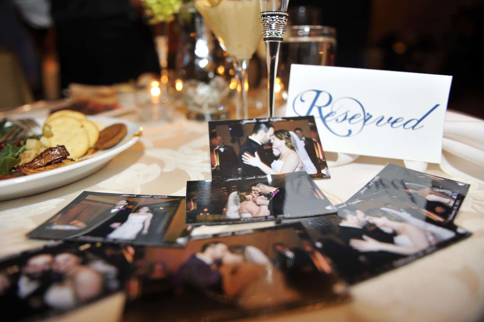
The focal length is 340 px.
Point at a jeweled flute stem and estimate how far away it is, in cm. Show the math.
Pixel: (273, 49)
Edges: (270, 116), (274, 11)
Size in the image = √((274 − 270)² + (116 − 11)²) = 105 px
Real size ≈ 9.5 cm
Depth = focal length × real size ÷ size in the image = 340 × 9.5 ÷ 105 = 30.8 cm
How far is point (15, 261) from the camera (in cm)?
19.3
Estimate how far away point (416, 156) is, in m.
0.302
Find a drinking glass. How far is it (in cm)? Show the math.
Pixel: (306, 49)
Edges: (279, 70), (335, 29)
Size in the image = √((335 − 279)² + (70 − 29)²) = 69 px
Real size ≈ 8.4 cm
Depth = focal length × real size ÷ size in the image = 340 × 8.4 ÷ 69 = 41.4 cm
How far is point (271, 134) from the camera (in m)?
0.296
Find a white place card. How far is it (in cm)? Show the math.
Pixel: (373, 110)
Edges: (289, 93), (442, 125)
Size in the image = √((442 − 289)² + (125 − 93)²) = 156 px
Real size ≈ 14.3 cm
Depth = focal length × real size ÷ size in the image = 340 × 14.3 ÷ 156 = 31.2 cm
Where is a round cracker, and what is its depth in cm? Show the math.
Pixel: (69, 135)
Edges: (52, 119), (85, 152)
Size in the image = √((85 − 52)² + (152 − 119)²) = 47 px
Real size ≈ 4.4 cm
Depth = focal length × real size ÷ size in the image = 340 × 4.4 ÷ 47 = 31.8 cm
